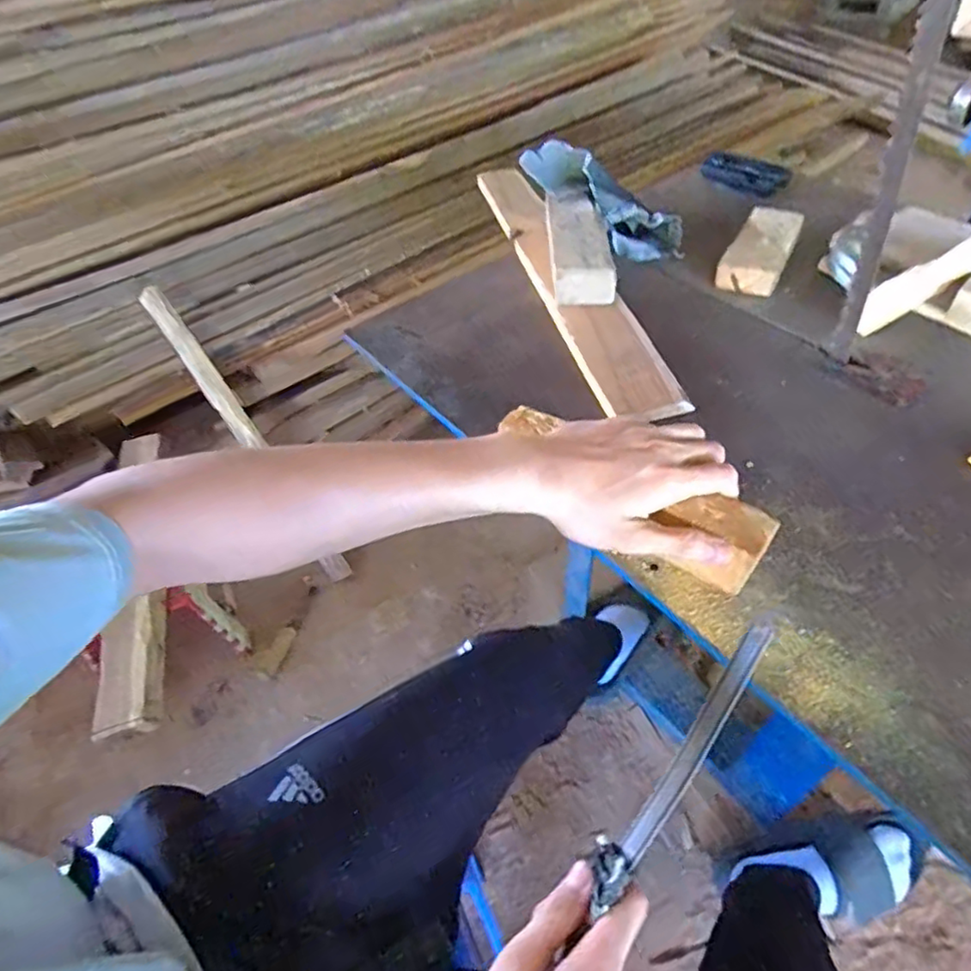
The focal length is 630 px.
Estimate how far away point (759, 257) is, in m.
0.67
